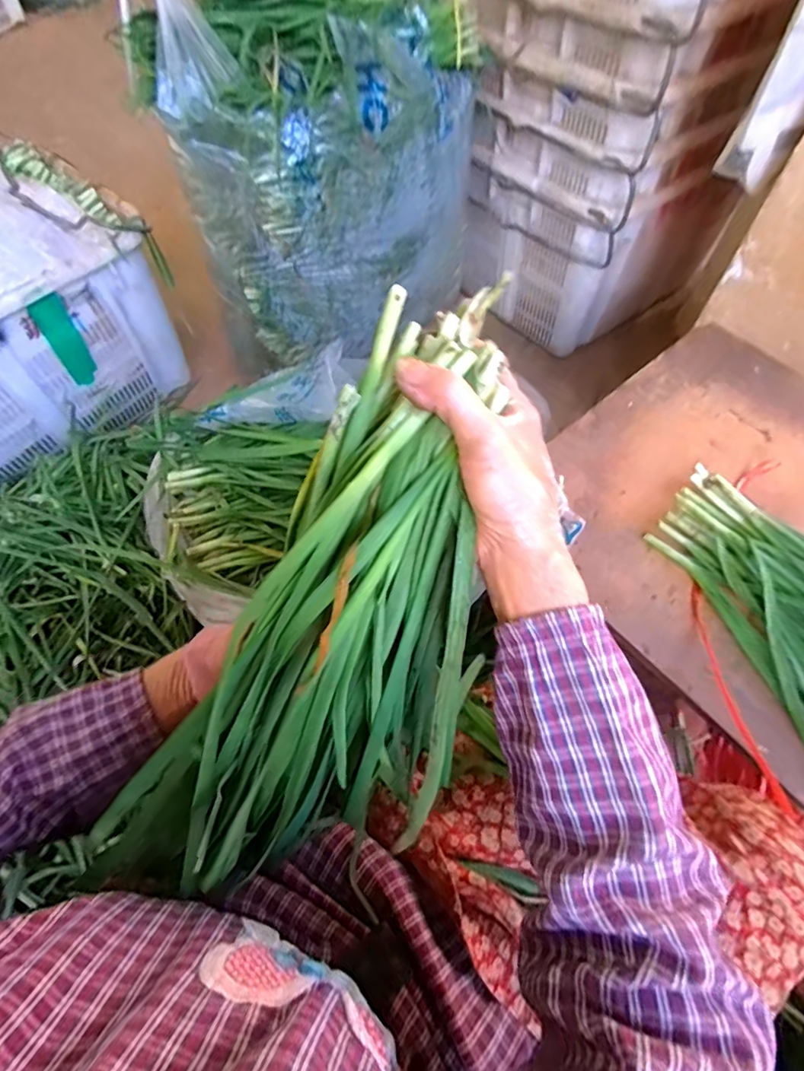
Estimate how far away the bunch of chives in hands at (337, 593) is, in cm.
28.3
